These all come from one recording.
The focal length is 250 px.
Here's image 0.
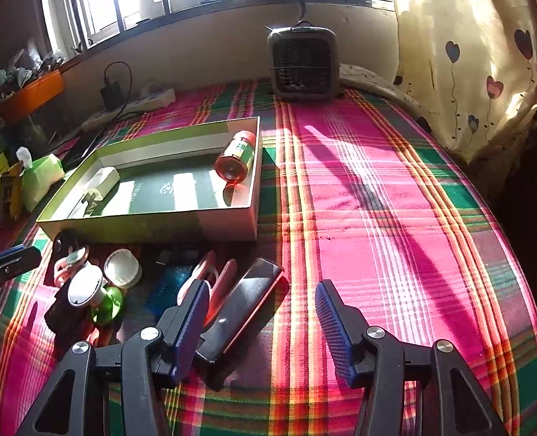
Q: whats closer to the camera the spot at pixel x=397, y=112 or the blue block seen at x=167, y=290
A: the blue block seen at x=167, y=290
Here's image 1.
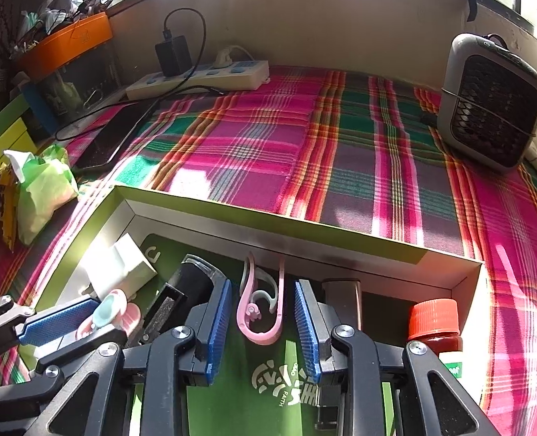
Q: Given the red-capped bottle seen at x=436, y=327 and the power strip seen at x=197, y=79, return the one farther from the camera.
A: the power strip
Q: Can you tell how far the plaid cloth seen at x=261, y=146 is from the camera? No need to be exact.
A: 22cm
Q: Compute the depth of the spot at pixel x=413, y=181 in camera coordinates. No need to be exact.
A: 18cm
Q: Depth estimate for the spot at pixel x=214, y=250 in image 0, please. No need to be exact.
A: 18cm
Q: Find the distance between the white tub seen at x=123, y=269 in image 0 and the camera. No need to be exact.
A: 16cm
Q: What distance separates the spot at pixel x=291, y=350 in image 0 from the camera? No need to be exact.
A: 12cm
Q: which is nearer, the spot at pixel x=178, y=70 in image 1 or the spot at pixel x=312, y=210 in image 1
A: the spot at pixel x=312, y=210 in image 1
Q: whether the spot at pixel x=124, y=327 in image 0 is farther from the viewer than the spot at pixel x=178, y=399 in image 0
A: yes
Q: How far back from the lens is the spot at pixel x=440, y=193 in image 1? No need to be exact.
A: 17cm
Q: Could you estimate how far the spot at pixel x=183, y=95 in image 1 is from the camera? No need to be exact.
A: 33cm
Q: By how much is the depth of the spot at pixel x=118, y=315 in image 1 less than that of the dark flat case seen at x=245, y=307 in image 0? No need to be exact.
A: 3cm
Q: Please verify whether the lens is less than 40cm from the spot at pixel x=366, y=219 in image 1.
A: yes
